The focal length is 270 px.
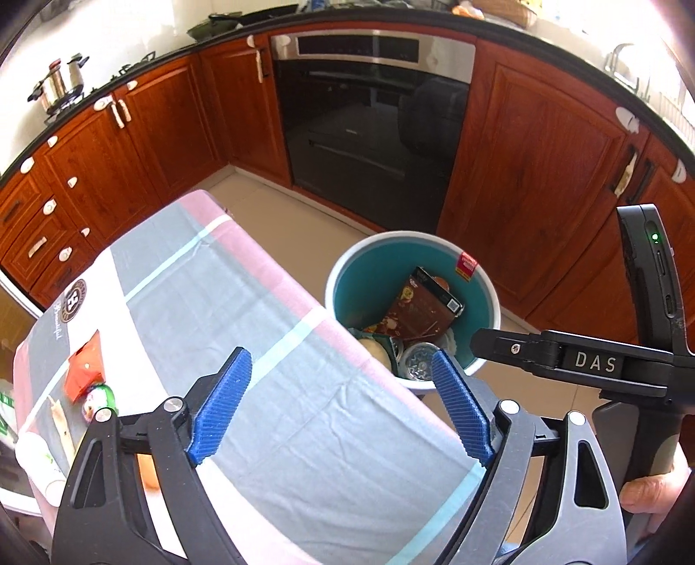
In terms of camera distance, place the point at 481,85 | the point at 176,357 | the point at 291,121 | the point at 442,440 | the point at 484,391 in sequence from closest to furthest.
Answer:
the point at 484,391 → the point at 442,440 → the point at 176,357 → the point at 481,85 → the point at 291,121

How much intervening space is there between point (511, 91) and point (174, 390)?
666mm

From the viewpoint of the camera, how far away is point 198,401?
72mm

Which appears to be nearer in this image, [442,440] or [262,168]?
[442,440]

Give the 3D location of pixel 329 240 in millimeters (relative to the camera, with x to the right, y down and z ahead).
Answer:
(-36, -157, 990)

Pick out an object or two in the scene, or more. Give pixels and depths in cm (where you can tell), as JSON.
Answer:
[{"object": "oven", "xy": [369, 121], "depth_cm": 58.7}, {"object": "red wrapper", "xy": [85, 367]}, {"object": "table", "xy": [260, 347], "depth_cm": 23.9}]

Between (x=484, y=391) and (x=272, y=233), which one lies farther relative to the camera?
(x=272, y=233)

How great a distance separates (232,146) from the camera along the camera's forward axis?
1107 mm

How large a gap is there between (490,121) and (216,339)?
0.58 metres

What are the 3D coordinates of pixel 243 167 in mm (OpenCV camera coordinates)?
(-470, -561, 1170)

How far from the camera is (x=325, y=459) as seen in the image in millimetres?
179

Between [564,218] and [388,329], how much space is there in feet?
1.48

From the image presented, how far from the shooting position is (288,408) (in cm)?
20.5

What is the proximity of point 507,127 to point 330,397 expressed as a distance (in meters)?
0.54

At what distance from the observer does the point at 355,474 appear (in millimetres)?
171

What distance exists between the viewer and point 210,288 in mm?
280

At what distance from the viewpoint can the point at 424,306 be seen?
1.375 feet

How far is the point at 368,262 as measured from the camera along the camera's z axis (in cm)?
40.0
